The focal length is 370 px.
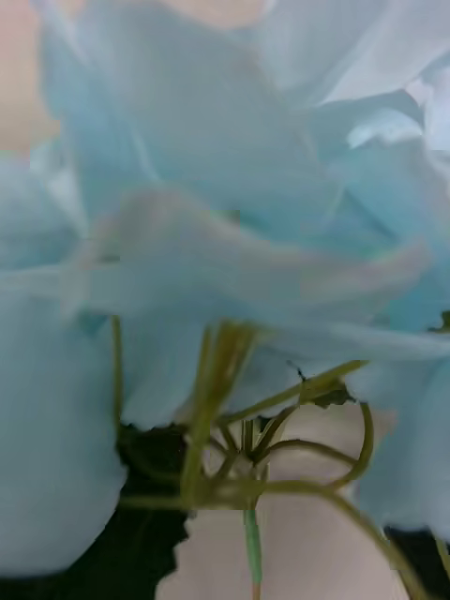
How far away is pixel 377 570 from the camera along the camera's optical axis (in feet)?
0.577

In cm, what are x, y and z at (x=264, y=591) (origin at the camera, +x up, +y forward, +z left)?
(-12.9, 16.1, -1.9)

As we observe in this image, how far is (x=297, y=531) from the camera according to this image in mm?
155

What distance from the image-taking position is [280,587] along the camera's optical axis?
0.534 feet

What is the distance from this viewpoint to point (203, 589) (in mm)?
151

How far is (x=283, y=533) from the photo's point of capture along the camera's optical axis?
15.4cm

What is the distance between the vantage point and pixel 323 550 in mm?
163

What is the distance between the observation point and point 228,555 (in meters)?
0.150

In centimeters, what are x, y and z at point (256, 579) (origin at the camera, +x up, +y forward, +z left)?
(-12.2, 15.8, -1.5)

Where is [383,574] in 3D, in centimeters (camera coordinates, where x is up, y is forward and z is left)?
(-13.5, 17.8, -7.9)

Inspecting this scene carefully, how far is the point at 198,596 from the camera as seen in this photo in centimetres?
15.1

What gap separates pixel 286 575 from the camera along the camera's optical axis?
0.530 feet

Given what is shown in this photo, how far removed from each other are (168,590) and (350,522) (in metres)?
0.082
